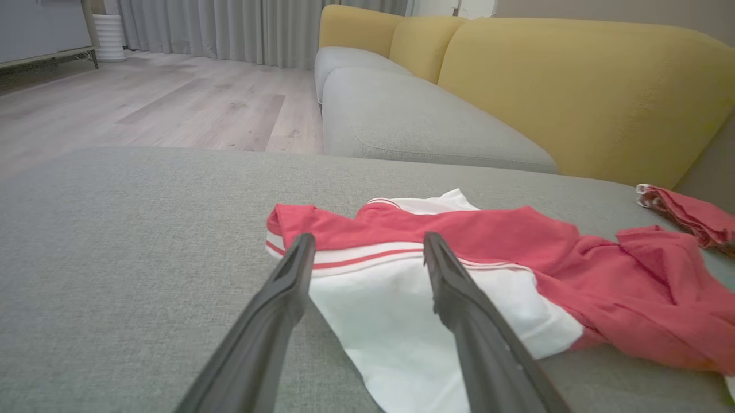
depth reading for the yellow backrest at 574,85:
72.0 cm.
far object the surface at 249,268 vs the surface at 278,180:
The surface at 278,180.
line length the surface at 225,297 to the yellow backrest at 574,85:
93.0 cm.
